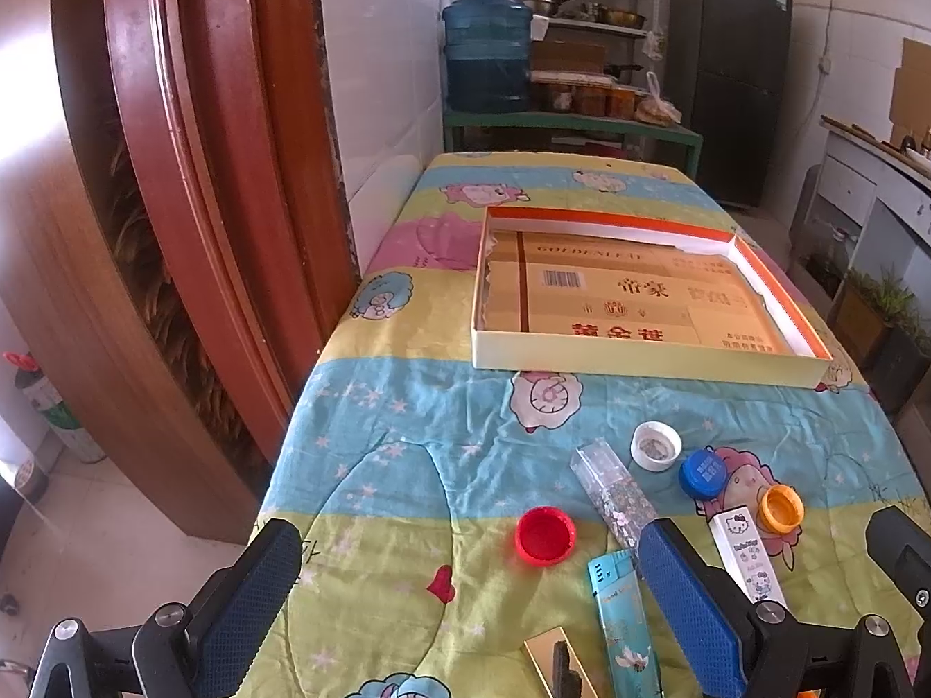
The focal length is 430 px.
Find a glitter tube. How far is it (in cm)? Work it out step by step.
Pixel: (611, 495)
Opposite edges: (596, 508), (636, 482)
Span in the image = √((636 - 596)² + (508 - 482)²) = 48 px
Actual span ≈ 2.5 cm
Distance from the camera = focal length · actual span / span in the image = 430 · 2.5 / 48 = 22.4 cm
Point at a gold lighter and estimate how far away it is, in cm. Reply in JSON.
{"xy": [570, 690], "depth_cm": 15.1}
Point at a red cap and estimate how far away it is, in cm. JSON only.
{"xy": [545, 536], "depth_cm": 20.9}
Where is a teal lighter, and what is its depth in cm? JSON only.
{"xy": [625, 631], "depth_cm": 16.9}
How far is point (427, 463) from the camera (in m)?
0.248
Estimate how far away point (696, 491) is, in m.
0.220
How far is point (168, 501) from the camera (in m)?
0.630
